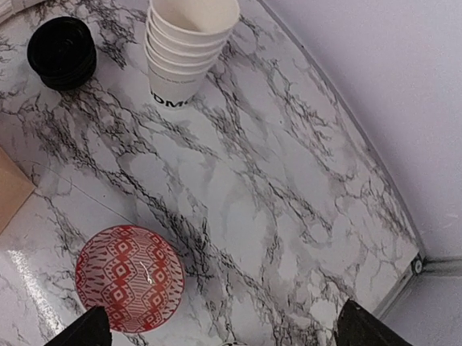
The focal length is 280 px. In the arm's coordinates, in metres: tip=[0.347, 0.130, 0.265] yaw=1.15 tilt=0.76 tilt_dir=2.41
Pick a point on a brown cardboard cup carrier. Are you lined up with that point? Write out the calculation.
Brown cardboard cup carrier: pixel (0, 187)
Where the gripper would land if lowered straight down: (169, 278)
Error right in the picture: about -0.194 m
Error up in the picture: about 0.084 m
Picture right, in the arm's axes = (cos(yaw), sin(yaw)) = (cos(1.15), sin(1.15)) = (0.408, 0.913)
Picture up, in the arm's axes = (-sin(yaw), cos(yaw)) = (-0.913, 0.408)
Move = error right * picture right + error up * picture up = -0.194 * (0.408, 0.913) + 0.084 * (-0.913, 0.408) = (-0.156, -0.143) m
Target = tip + move = (0.347, 0.130) + (-0.156, -0.143) = (0.191, -0.013) m
Length of the move = sqrt((-0.156)^2 + (-0.143)^2) = 0.212 m
Lined up (within 0.02 m)? 0.212 >= 0.02, so no
